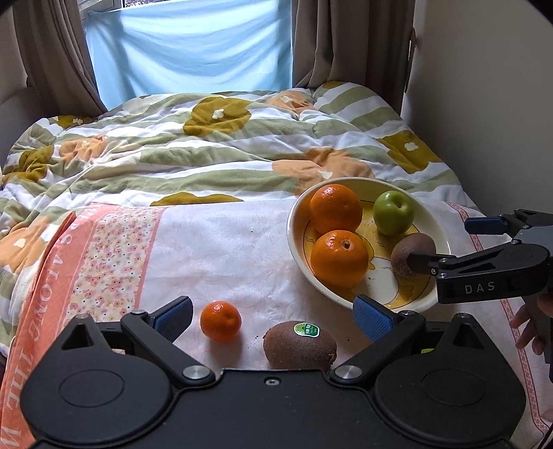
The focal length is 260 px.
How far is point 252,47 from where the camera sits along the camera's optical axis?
111.7 cm

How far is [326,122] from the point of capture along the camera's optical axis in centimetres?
79.7

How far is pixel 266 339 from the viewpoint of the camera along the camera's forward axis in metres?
0.21

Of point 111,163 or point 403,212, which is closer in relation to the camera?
point 403,212

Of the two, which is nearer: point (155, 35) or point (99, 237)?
point (99, 237)

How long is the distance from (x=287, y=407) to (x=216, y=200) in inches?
23.64

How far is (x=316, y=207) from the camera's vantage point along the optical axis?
0.28 metres

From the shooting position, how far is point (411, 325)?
0.08 meters

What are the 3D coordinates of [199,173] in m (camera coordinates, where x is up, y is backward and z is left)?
(0.185, -0.686, 0.205)

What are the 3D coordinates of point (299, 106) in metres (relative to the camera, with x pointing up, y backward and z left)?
(0.565, -0.990, -0.112)

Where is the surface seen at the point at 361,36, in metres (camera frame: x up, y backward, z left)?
(0.947, -0.869, -0.411)

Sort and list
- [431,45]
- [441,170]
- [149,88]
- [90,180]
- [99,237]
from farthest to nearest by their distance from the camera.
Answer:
1. [149,88]
2. [431,45]
3. [90,180]
4. [441,170]
5. [99,237]

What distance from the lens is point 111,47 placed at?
3.098ft

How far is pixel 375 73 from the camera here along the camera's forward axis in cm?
106.8

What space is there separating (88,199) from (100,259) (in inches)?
21.57

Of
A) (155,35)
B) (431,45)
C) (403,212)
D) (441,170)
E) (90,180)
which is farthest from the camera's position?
(155,35)

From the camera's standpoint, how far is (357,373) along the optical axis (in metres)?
0.06

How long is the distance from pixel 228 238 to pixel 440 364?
0.28m

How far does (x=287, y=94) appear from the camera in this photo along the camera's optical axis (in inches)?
41.08

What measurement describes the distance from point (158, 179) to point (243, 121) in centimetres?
33.7

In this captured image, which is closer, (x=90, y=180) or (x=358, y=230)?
(x=358, y=230)

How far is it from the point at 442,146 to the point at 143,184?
3.970ft

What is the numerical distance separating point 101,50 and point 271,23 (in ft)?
3.28
